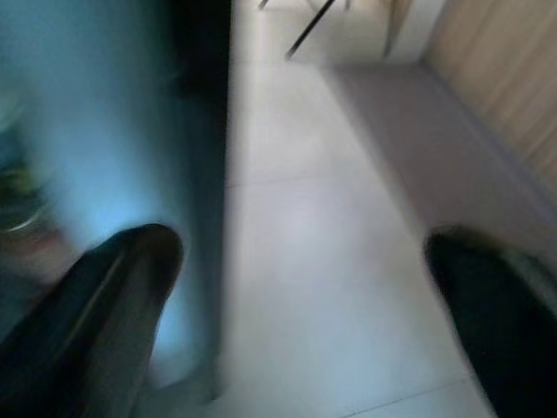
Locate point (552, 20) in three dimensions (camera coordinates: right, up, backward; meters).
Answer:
(0.756, 0.521, -1.019)

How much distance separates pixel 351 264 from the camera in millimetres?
897

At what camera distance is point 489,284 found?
7.5 centimetres

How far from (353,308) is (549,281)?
81.5 centimetres

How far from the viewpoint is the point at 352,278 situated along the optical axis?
877 mm

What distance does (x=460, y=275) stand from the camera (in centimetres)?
8.5

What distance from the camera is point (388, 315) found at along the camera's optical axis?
847mm

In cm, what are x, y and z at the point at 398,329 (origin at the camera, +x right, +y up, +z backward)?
(26.5, -26.7, -83.6)

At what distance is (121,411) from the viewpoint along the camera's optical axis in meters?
0.07

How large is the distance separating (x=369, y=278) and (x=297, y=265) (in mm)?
172

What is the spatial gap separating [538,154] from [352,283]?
769 mm

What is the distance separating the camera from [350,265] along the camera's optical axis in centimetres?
89.5

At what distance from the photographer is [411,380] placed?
79.6cm

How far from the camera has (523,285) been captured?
0.220 ft

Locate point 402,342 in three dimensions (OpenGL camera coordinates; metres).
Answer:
(0.270, -0.292, -0.826)
